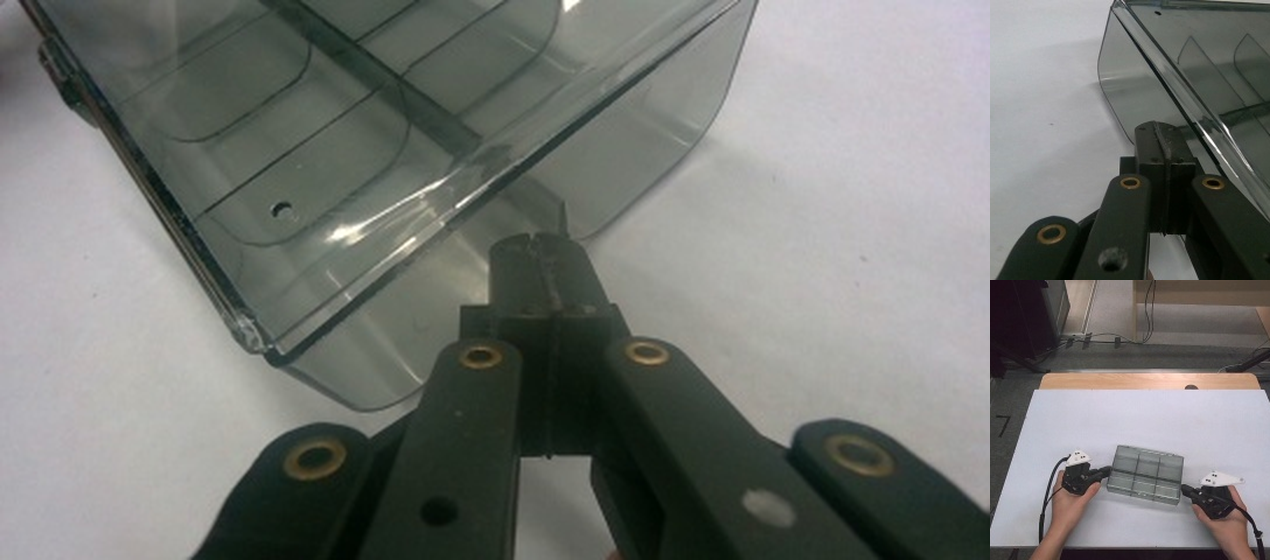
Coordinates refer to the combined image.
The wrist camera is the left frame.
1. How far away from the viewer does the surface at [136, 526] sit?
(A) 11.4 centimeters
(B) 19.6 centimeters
(A) 11.4 centimeters
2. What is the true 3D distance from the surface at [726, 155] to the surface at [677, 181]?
1.6 centimeters.
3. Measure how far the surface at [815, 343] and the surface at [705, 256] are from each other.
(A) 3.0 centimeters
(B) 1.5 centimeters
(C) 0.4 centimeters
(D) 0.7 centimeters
(A) 3.0 centimeters
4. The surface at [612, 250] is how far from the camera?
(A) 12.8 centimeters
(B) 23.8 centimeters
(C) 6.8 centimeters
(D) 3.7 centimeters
(A) 12.8 centimeters
